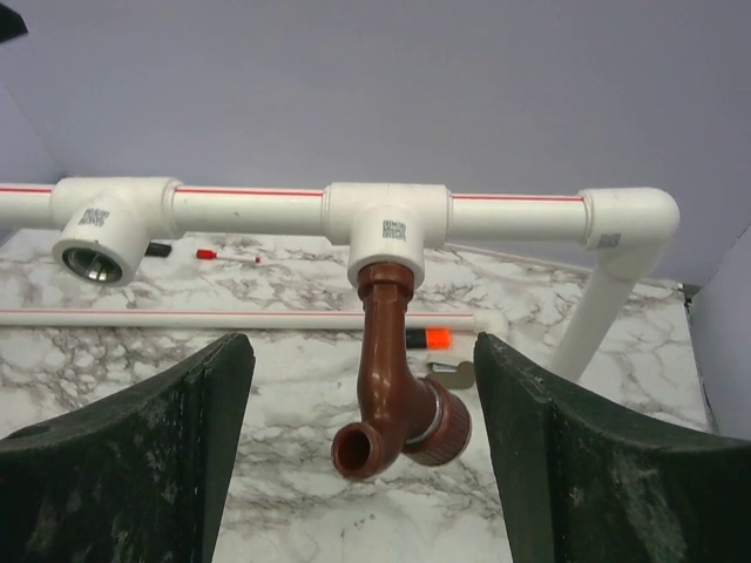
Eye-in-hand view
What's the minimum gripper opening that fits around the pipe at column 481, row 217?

About 0.9 inches.

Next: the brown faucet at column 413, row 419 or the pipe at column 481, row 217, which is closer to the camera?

Looks like the brown faucet.

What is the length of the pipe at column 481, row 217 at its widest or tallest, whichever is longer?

I'd guess 2.7 inches.

